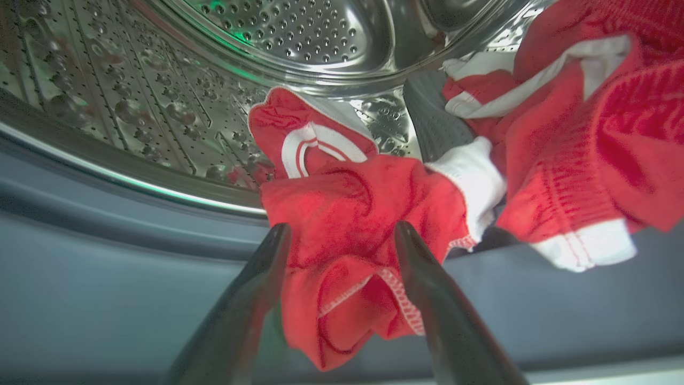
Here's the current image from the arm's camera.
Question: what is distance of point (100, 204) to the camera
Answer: About 0.13 m from the camera.

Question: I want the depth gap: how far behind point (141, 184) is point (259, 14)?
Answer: Around 0.17 m deeper.

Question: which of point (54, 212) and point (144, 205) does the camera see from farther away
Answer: Point (144, 205) is further.

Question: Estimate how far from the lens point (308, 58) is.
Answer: Its depth is about 0.36 m.

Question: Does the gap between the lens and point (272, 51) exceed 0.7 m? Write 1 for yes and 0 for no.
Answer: 0

